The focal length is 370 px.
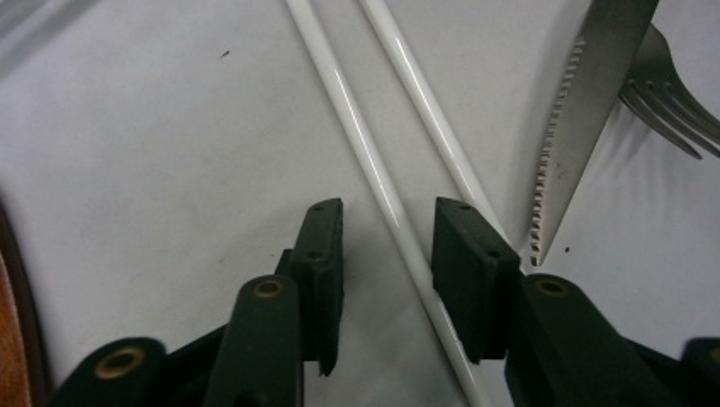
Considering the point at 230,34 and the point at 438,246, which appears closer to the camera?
the point at 438,246

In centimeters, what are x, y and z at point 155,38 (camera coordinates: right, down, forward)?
(-6.8, -5.5, 12.2)

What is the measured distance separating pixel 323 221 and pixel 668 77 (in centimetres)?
12.4

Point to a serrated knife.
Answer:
(576,109)

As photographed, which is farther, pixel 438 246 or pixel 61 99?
pixel 61 99

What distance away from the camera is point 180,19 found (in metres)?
0.123

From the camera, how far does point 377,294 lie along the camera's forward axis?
4.29 inches

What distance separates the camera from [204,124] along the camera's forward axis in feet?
0.383

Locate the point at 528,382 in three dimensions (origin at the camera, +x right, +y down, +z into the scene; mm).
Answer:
(28, 30, 62)

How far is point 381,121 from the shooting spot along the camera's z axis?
11.9cm

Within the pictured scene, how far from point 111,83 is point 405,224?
105mm

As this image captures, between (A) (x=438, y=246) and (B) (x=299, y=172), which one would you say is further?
(B) (x=299, y=172)

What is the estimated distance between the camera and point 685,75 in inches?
4.88

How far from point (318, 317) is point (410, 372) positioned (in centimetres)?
5.1

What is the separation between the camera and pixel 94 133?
0.379 feet

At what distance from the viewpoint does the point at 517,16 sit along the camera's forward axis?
0.126 metres

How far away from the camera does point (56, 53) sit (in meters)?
0.120

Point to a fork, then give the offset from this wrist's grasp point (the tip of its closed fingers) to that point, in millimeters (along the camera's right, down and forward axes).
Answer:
(671,94), offset (90, -43, 3)

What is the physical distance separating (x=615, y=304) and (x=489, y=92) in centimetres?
7.6
